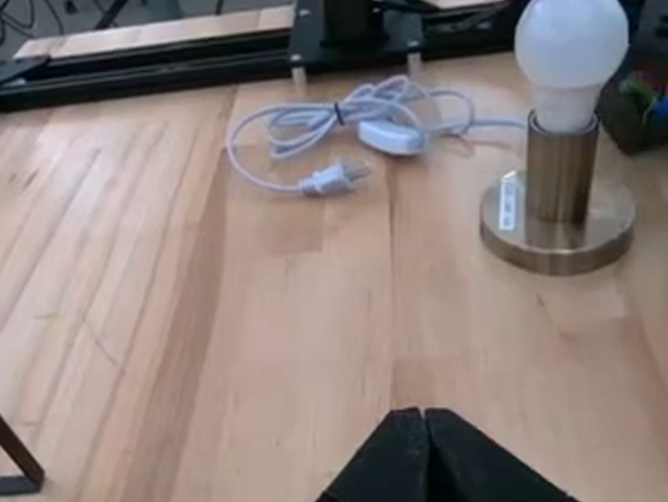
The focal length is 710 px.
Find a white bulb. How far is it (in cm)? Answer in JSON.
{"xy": [570, 31], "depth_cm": 36.1}
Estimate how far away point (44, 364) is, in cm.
43.6
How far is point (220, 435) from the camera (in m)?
0.378
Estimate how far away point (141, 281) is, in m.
0.483
